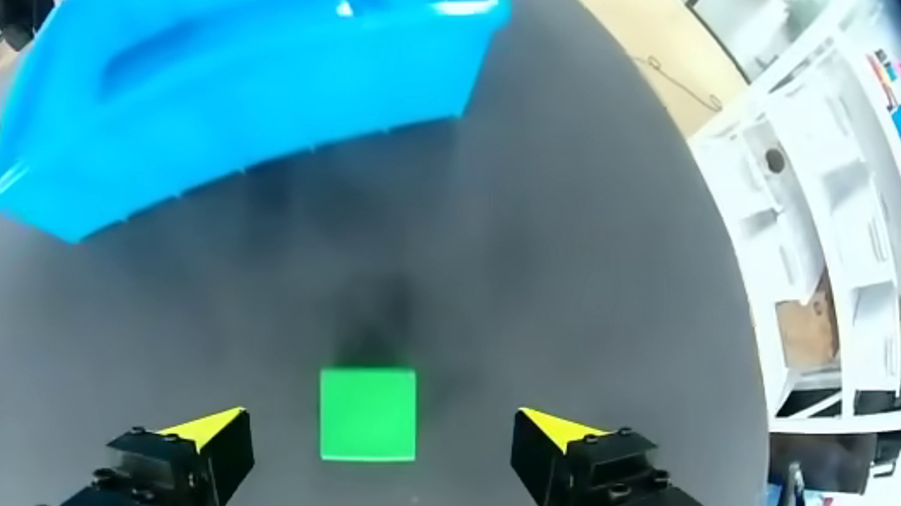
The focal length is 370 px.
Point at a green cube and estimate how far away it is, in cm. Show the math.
Pixel: (371, 412)
Opposite edges: (319, 414), (416, 414)
Size in the image = 416 - 319 = 97 px
True size ≈ 3.0 cm
Depth = focal length * true size / size in the image = 370 * 3.0 / 97 = 11.4 cm
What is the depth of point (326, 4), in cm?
17.5
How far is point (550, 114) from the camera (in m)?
0.161
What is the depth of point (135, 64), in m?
0.163
